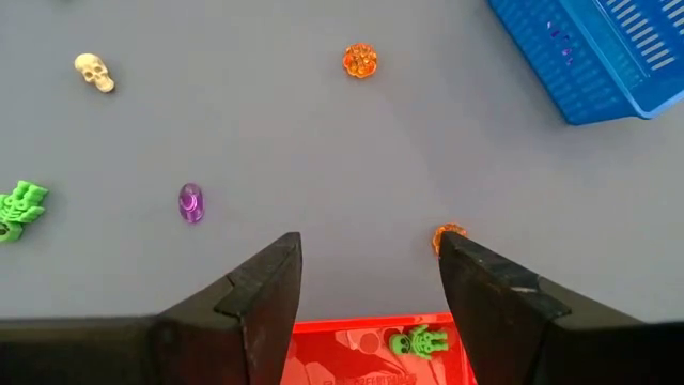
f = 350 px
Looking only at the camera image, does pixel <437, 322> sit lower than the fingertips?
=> Yes.
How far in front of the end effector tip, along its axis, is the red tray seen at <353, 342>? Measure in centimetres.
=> The axial distance from the jaws to the red tray seen at <353, 342> is 6.8 cm.
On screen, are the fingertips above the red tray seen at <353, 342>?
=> Yes.
